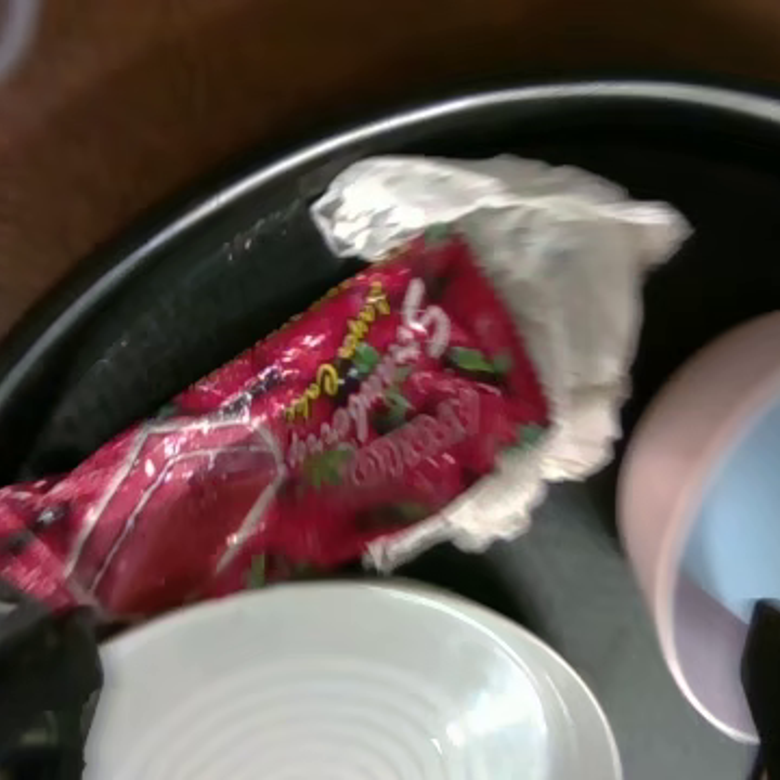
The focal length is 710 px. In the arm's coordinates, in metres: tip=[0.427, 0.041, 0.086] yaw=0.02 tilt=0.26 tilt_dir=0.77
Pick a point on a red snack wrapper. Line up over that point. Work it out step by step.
Red snack wrapper: at (334, 434)
Going straight down, the gripper lands at: (367, 460)
Offset right in the image: about -0.007 m
Offset up in the image: about 0.004 m
Image right, in the arm's axes = (cos(yaw), sin(yaw)) = (cos(0.02), sin(0.02)) = (1.000, 0.020)
Image up, in the arm's axes = (-sin(yaw), cos(yaw)) = (-0.020, 1.000)
Move = offset right * image right + offset up * image up = -0.007 * (1.000, 0.020) + 0.004 * (-0.020, 1.000) = (-0.007, 0.004) m
Goal = tip + move = (0.427, 0.041) + (-0.007, 0.004) = (0.420, 0.045) m
Distance to move = sqrt((-0.007)^2 + 0.004^2) = 0.008 m
Lined up to begin with (within 0.02 m)? 0.008 < 0.02, so yes
